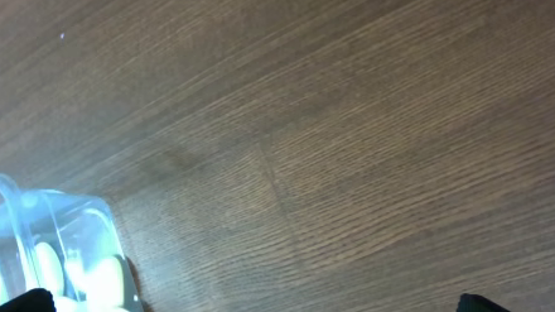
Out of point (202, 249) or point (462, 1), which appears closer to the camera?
point (462, 1)

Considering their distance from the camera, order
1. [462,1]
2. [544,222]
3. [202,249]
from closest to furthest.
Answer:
[544,222] → [462,1] → [202,249]

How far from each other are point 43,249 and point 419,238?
1.001ft

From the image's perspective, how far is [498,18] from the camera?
259 millimetres

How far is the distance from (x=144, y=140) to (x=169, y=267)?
10.3 cm

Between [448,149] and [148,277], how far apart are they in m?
0.236

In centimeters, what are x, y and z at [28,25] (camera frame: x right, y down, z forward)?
(-24.2, -12.6, 38.2)

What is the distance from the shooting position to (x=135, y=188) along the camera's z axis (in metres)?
0.327

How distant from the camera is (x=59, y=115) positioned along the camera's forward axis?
14.14 inches

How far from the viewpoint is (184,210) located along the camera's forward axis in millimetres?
311

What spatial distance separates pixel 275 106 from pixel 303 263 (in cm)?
11.2

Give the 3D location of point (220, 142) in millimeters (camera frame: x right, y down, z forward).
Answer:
(-44, -10, 308)

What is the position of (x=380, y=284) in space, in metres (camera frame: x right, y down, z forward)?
(0.065, 0.082, 0.263)

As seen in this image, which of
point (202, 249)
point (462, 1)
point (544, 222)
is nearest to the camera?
point (544, 222)

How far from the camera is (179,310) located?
30.4 cm

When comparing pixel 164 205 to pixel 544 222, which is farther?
pixel 164 205

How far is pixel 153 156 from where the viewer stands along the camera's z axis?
0.325m

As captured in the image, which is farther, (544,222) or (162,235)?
(162,235)

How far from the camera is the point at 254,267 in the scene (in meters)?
0.290

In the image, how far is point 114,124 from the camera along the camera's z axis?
1.115 feet

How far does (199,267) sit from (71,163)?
0.153m

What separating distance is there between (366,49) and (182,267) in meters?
0.206

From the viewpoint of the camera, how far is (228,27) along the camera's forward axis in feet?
1.035
